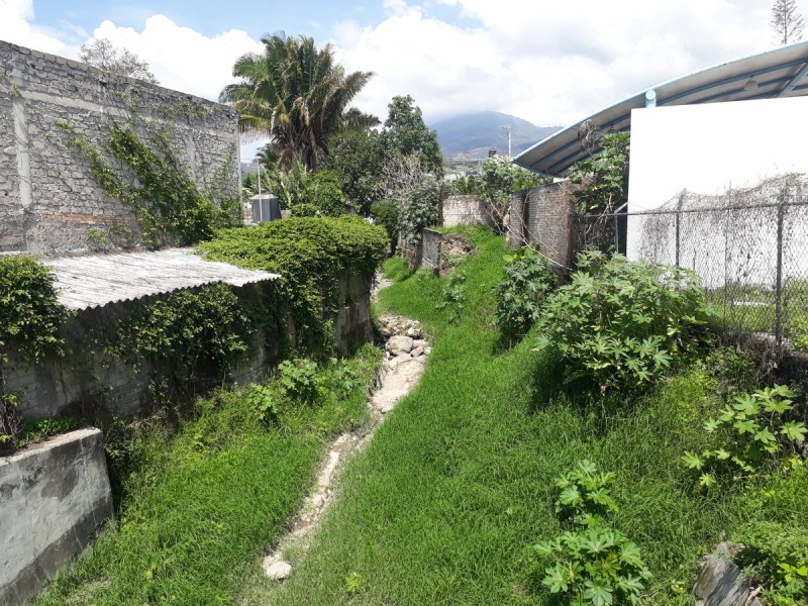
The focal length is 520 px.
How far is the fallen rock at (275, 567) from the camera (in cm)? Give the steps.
Opposite edges: (262, 568), (292, 568)
Real size ~ 30.0 cm
Apparent size = 292 - 262 = 30 px
Depth = focal length * real size / apparent size = 520 * 30.0 / 30 = 520.0 cm
